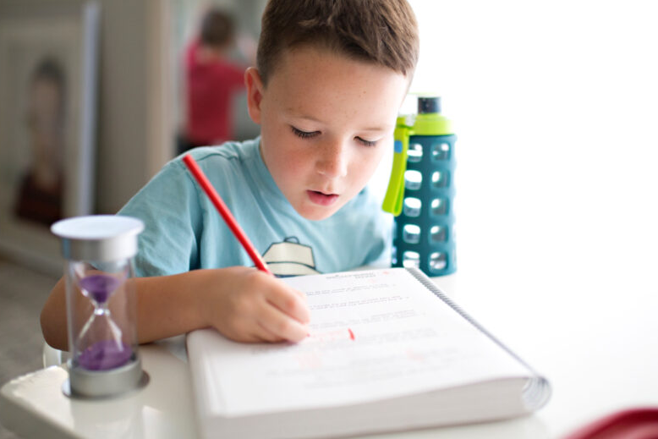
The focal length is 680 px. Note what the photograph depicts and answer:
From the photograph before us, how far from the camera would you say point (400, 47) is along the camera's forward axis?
0.82 m

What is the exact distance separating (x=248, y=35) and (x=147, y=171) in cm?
71

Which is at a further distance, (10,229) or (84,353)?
(10,229)

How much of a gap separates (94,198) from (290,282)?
2379mm

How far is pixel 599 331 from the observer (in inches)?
27.8

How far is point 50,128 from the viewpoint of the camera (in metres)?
2.86

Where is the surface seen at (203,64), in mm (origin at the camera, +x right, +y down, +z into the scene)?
(-420, -518, 2269)

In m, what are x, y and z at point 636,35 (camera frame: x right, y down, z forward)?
(0.63, -0.38, 1.37)

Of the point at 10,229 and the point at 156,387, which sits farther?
the point at 10,229

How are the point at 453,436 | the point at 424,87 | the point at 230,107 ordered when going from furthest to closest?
the point at 230,107 > the point at 424,87 > the point at 453,436

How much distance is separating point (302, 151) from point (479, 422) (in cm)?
41

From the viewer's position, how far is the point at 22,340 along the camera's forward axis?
2149 mm

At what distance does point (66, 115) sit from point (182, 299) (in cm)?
240

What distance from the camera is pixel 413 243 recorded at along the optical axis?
0.88m

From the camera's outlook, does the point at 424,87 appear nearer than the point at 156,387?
No

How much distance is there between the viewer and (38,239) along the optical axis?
290 centimetres

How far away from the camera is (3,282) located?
8.90 ft

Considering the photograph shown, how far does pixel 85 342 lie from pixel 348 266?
517 millimetres

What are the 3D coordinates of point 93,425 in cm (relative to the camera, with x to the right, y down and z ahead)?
(-17, 15, 51)

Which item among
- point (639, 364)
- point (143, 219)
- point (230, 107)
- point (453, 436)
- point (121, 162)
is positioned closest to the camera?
point (453, 436)

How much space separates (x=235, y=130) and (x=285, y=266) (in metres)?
1.27

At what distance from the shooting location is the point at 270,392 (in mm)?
498

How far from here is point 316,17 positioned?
0.81 meters
